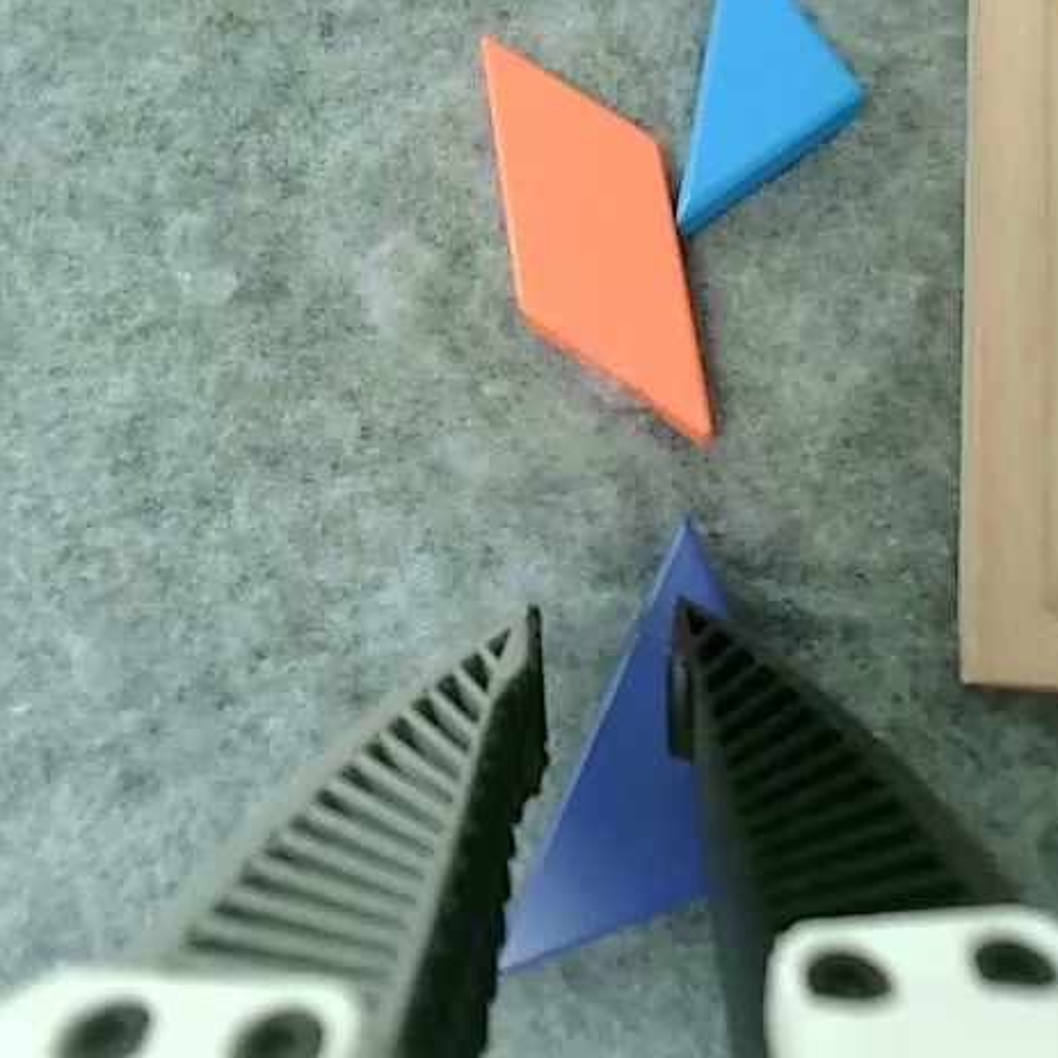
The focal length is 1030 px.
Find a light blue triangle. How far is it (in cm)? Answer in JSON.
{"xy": [759, 99], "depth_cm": 15.7}
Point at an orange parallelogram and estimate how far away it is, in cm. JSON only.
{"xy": [597, 236], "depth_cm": 15.6}
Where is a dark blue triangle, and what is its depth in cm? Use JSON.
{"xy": [620, 830], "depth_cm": 13.7}
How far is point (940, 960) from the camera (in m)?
0.07
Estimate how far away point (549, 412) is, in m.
0.16
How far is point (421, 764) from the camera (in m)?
0.10
